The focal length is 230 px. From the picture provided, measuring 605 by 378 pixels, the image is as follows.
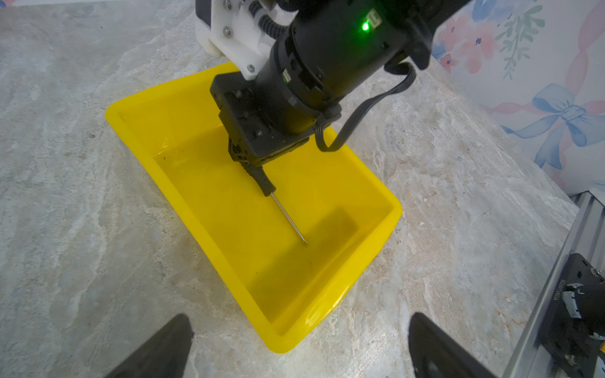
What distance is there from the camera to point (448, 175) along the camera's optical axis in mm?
397

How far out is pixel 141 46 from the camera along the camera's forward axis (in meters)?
0.329

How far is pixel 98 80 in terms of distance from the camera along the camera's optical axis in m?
0.288

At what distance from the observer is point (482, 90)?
0.575m

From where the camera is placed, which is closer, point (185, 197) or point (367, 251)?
point (367, 251)

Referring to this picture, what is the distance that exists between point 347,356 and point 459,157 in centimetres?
38.2

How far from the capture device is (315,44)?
0.132m

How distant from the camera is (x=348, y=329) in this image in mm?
243

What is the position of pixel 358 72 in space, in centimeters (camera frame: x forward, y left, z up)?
(13.5, -3.3, 6.4)

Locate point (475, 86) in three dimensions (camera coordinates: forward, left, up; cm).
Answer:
(58.2, -43.8, 24.2)

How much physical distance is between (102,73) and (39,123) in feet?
0.304

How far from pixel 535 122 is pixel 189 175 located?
2.367 feet

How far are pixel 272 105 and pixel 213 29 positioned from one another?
80mm

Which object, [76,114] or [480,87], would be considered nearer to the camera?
[76,114]

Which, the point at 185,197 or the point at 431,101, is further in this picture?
the point at 431,101

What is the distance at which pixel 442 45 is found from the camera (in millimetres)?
603

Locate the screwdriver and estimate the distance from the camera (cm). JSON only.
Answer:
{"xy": [269, 190], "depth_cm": 26.9}

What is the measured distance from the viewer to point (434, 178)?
38.4 centimetres
